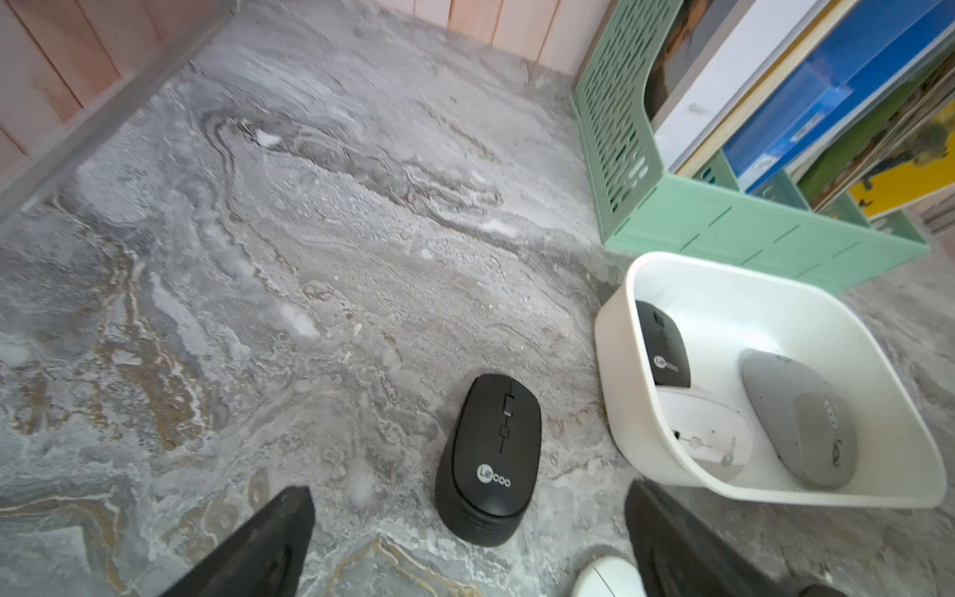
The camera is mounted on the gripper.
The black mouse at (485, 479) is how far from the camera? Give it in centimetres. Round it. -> Maybe 19 centimetres.
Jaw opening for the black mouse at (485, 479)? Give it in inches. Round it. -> Approximately 2 inches.
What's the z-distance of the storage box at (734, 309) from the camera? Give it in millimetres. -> 314 millimetres or so.
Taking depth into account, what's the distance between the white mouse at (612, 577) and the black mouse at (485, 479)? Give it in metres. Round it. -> Looks like 0.09 metres.
